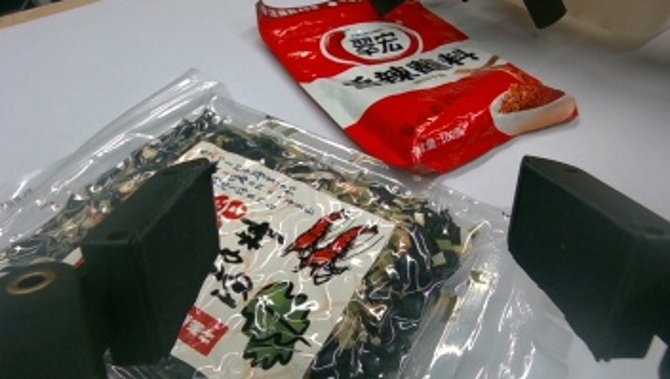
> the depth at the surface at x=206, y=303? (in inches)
6.4 in.
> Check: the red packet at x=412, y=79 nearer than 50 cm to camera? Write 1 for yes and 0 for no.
1
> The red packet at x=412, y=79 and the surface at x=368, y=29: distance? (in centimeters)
8.5 cm.
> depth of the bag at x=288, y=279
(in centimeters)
17.3 cm.
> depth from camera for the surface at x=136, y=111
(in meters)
0.260 m.
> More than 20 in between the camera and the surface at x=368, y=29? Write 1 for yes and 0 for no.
0
